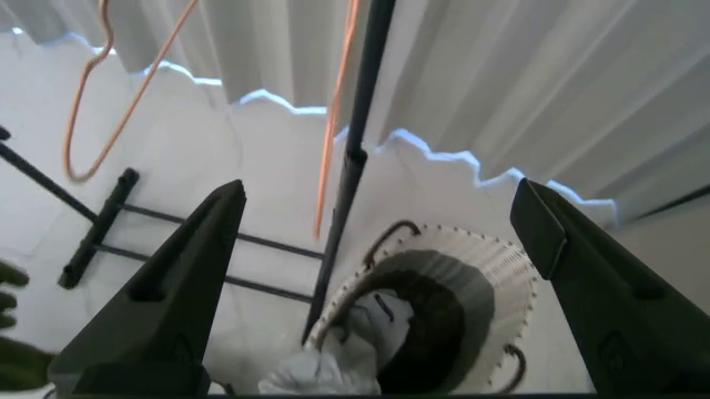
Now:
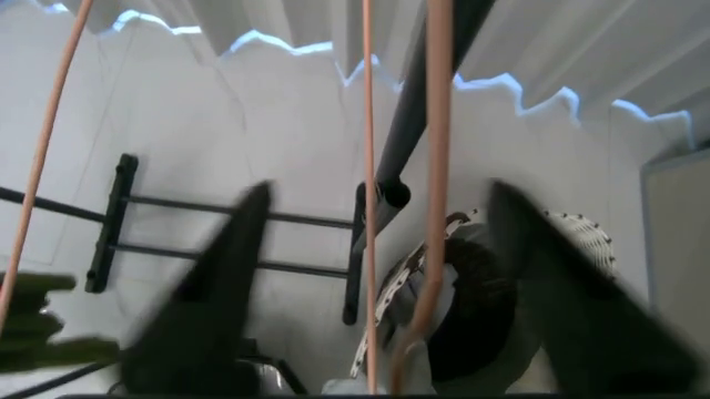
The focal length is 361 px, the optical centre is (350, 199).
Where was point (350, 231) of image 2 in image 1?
[320, 261]
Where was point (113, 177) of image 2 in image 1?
[114, 186]
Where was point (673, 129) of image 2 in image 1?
[603, 214]
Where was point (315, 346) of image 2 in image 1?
[270, 367]
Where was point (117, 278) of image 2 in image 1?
[91, 277]
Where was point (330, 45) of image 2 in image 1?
[324, 110]
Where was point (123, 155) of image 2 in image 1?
[128, 169]
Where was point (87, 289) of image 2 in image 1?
[60, 283]
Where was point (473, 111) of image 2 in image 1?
[437, 177]
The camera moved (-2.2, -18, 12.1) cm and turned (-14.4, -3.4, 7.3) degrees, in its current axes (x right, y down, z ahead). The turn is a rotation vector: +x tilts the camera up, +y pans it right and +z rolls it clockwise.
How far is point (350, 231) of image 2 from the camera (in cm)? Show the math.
Same point in image 1: (320, 261)
Lens distortion: small
With the camera's turn undone = (320, 261) rotated by (14.4, 3.4, -7.3) degrees = (344, 172)
Shift in y = 172 - 231 = -59 px
Pixels from centre = 172 - 199 = -27 px
Depth = (focal length * move down - pixels from centre * move ahead) / shift = (361 * (-18) - (-27) * 12.1) / (-59) = (-6498 - (-326.7)) / (-59) = -6171.3 / (-59) = 104.6 cm
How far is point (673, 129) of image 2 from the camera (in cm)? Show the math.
Same point in image 1: (603, 214)
Lens distortion: too large to triangulate
Depth: about 115.7 cm
